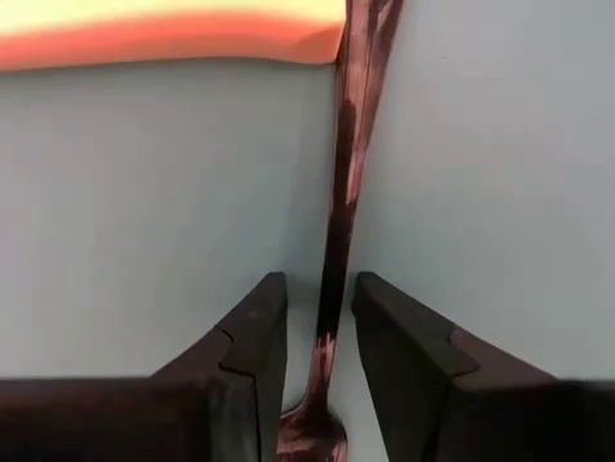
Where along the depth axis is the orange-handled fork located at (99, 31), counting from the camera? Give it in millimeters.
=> Somewhere near 81mm.
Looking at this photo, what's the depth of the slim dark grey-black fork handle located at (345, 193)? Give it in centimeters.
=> Maybe 10.2cm.
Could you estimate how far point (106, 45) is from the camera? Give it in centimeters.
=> The camera is 8.2cm from point (106, 45).
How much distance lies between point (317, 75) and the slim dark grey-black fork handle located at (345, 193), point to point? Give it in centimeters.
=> Around 2.8cm, point to point.
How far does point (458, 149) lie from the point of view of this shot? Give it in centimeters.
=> The depth is 10.3cm.
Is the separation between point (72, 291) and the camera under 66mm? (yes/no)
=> No
